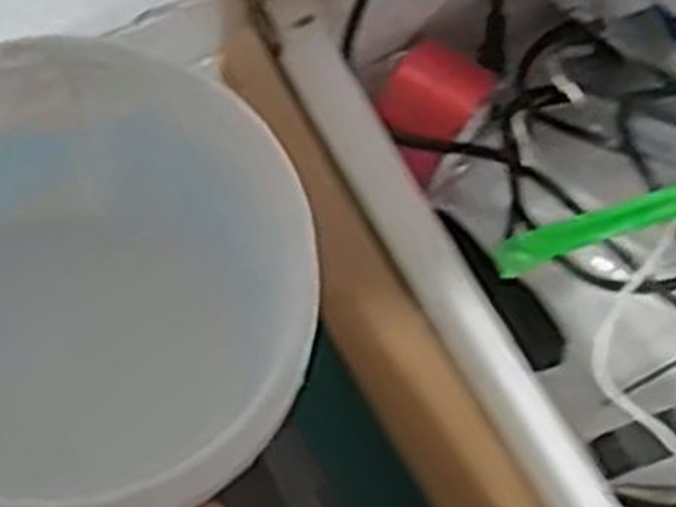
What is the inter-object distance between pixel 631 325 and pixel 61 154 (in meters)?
0.40

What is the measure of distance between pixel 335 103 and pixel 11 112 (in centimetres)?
24.1

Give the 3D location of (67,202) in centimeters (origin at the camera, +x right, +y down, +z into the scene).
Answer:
(-8.6, -1.6, 36.7)

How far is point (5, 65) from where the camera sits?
0.31 m

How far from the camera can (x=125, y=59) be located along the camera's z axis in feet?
1.02

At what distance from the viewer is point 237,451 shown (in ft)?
0.91

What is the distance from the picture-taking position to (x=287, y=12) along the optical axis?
55.5 centimetres

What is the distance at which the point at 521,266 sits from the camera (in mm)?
538

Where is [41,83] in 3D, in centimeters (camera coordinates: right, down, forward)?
(-8.2, -4.7, 32.1)

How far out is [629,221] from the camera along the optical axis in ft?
1.80

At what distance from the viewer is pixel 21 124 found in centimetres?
33.0

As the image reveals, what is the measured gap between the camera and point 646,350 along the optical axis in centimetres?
65.7

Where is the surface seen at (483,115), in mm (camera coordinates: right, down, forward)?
(78, -75, 638)

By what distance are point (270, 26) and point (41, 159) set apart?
0.20 metres

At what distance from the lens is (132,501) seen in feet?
0.89
